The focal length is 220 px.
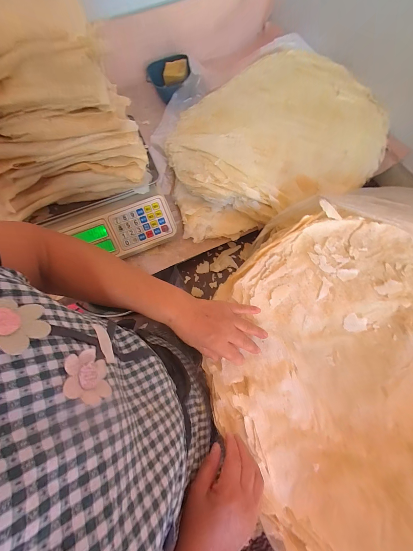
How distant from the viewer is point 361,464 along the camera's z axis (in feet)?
1.058

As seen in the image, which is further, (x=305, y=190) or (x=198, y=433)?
(x=305, y=190)

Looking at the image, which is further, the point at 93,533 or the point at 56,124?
the point at 56,124

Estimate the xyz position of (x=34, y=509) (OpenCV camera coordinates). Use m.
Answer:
(-0.087, 0.119, 0.111)

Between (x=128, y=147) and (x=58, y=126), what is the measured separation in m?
0.106

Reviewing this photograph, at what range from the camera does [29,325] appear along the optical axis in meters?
0.149

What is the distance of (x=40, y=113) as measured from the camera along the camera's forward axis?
12.71 inches

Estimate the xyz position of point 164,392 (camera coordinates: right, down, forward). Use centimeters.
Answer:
(-4.8, 13.3, 24.8)

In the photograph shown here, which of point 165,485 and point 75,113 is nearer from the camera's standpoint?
point 165,485

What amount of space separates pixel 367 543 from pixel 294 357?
221mm

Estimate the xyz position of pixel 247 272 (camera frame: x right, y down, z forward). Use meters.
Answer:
(0.073, -0.006, 0.384)

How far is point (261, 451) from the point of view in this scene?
32.0 centimetres

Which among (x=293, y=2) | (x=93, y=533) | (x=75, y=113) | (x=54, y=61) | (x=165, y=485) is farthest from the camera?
(x=293, y=2)

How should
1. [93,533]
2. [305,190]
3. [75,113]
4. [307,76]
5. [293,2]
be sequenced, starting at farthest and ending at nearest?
[293,2] > [307,76] > [305,190] > [75,113] > [93,533]

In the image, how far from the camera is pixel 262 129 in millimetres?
514

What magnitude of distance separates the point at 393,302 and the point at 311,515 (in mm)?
357

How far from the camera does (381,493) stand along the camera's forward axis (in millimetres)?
299

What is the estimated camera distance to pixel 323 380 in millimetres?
378

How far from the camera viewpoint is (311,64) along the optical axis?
0.558 meters

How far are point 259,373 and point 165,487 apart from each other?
224mm

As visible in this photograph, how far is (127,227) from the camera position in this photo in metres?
0.483

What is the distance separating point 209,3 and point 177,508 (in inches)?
39.72

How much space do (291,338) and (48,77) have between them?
52.5 centimetres
